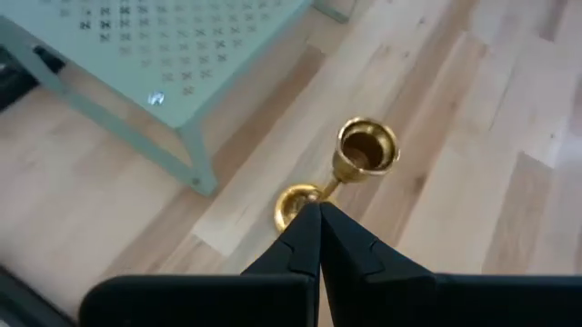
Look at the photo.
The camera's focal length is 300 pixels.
Input: I want to know how far the spot at (520, 60) is from the camera. Measure in cm.
Output: 44.1cm
Input: Need to know if the spot at (502, 54) is further from the camera than the spot at (266, 26).
Output: yes
Input: At what distance from the camera does the spot at (511, 38) appear (cm)?
Output: 45.7cm
Input: Tell me the distance between the spot at (284, 25) and the spot at (205, 114). Measure in cm.
Output: 9.2cm
Input: Give the 3D distance separating the spot at (520, 60) and the spot at (266, 26). Measure in cm.
Output: 43.6cm
Input: Say which is more distant from the camera: the spot at (205, 114) or the spot at (284, 25).
Output: the spot at (284, 25)
